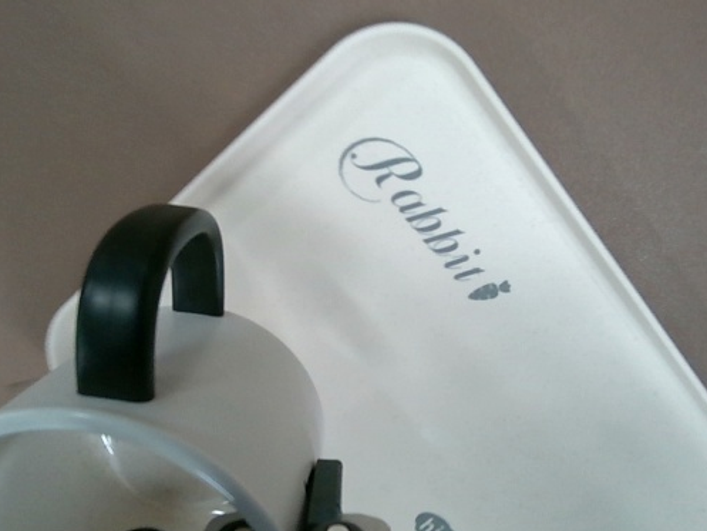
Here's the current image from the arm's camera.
Input: From the camera's point of view, how much farther is the tray at pixel (480, 383) than the white cup at pixel (168, 410) (centimetres)? No need to be exact. Tell me briefly.
Output: Around 13 cm deeper.
Input: Need depth of the spot at (704, 397) from the camera. In centimetres, please. No need to be exact. Tell me briefly.
Output: Somewhere near 23 cm.
Input: What distance separates the spot at (150, 9) from the camera (centimetres)? No need to be exact. Tell me briefly.
Output: 21 cm or so.
Input: In this photo, does the spot at (63, 70) lie less than 15 cm from the point the shot was taken from?
Output: No
Input: What is the depth value of the spot at (41, 171) (centimetres)? No need to be exact. Answer in a sentence.
Output: The spot at (41, 171) sits about 23 cm away.
